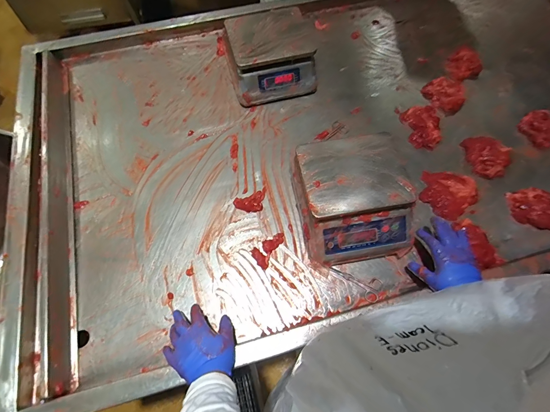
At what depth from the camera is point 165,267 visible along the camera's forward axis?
0.691 meters

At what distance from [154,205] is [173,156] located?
15.3 cm

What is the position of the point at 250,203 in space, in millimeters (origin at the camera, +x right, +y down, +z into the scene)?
(-61, -7, 744)

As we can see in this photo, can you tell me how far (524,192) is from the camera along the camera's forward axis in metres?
0.710

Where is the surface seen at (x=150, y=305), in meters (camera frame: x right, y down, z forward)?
(-0.276, 0.223, 0.656)

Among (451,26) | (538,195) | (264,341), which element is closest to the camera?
(264,341)

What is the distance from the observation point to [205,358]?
52.9cm

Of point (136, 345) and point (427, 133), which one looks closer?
point (136, 345)

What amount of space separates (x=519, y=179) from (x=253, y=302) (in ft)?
2.388

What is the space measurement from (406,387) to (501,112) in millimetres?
912

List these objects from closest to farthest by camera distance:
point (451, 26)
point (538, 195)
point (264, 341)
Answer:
point (264, 341) < point (538, 195) < point (451, 26)

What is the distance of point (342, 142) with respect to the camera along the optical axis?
0.680m

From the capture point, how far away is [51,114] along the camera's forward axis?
82.9 cm

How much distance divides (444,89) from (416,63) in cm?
12.9

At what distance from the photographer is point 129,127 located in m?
0.861

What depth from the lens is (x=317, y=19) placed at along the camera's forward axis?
1.002 meters

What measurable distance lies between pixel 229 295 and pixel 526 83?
101.2 cm

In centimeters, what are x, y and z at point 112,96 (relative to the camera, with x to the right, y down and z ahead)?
(-49.1, -33.0, 89.8)

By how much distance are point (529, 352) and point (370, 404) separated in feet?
0.355

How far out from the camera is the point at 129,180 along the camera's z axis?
2.587 feet

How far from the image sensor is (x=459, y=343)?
0.232 meters

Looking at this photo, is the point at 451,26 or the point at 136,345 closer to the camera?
the point at 136,345

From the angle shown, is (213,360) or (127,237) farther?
(127,237)
